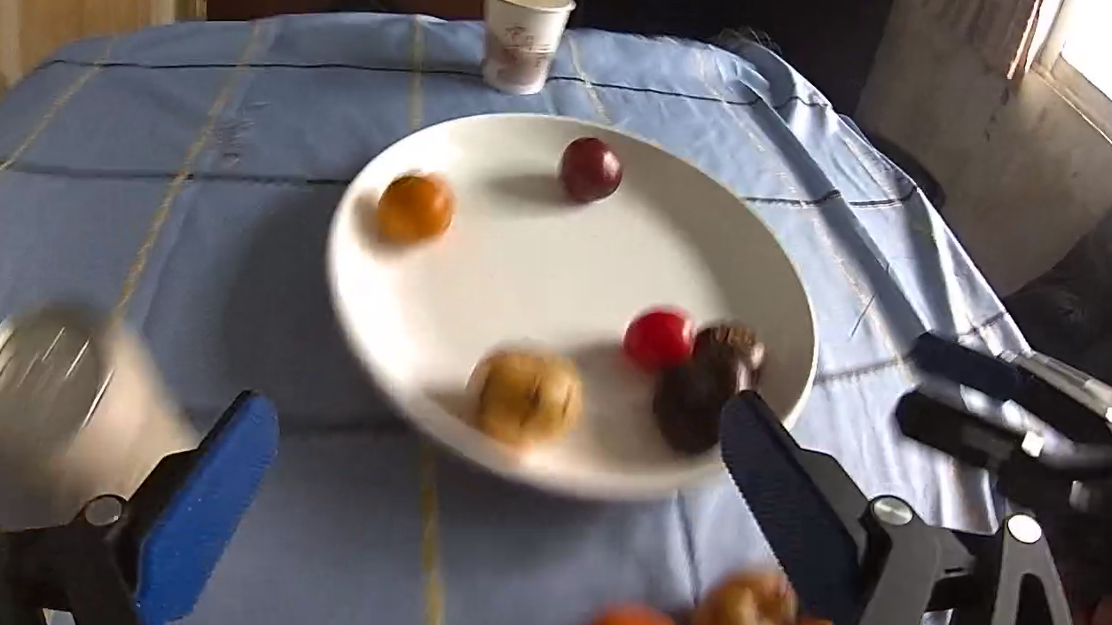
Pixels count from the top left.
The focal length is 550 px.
Q: If I'm looking through this camera, how far away is the tan fruit at pixel [526, 395]?
A: About 7.4 inches
Q: If I'm looking through this camera, how far away is the white plate at pixel [532, 272]?
A: About 11.6 inches
Q: If I'm looking through this camera, how far away is the dark red plum at pixel [592, 170]?
A: About 12.8 inches
Q: If I'm looking through this camera, how far away is the white can at pixel [70, 417]?
A: About 4.3 inches
Q: If I'm looking through this camera, how far away is the orange tomato at pixel [415, 207]?
A: About 10.6 inches
Q: If I'm looking through this camera, how far away is the paper cup at pixel [526, 35]?
A: About 16.2 inches
Q: How wide does the hand have to open to take the dark red plum at pixel [592, 170]?
A: About 1.5 inches
Q: Say the depth of the red tomato at pixel [658, 339].
A: About 9.5 inches
